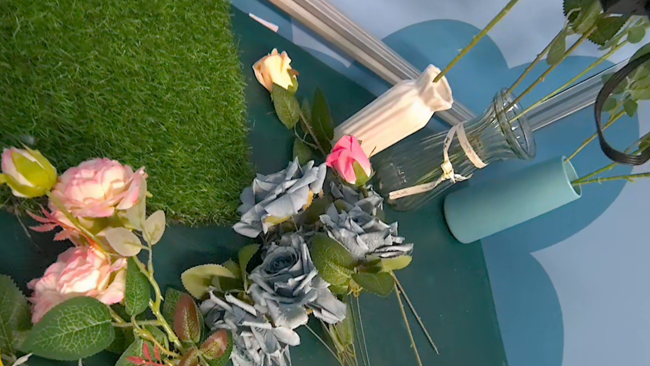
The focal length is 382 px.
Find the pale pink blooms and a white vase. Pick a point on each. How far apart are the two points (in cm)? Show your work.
Pale pink blooms: pixel (97, 189), depth: about 25.4 cm
White vase: pixel (396, 112), depth: about 45.0 cm
Difference across the image: about 25.4 cm
Depth difference = 45.0 - 25.4 = 19.6 cm
Straight-line distance = sqrt(difference across the image^2 + depth difference^2) = sqrt(25.4^2 + 19.6^2) = 32.1 cm
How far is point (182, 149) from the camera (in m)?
0.368
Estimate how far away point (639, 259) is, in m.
0.659
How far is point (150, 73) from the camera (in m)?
0.365
